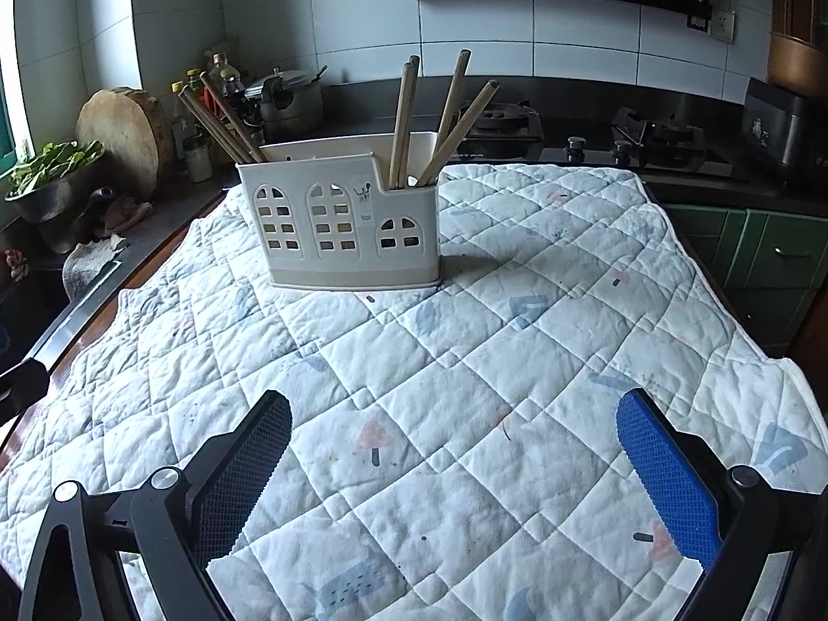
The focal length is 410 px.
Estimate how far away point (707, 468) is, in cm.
6.8
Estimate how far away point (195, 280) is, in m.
0.438
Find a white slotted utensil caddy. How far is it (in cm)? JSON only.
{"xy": [329, 225], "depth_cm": 37.0}
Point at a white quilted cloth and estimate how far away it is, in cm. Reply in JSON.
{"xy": [450, 513], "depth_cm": 21.8}
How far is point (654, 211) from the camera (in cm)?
52.1
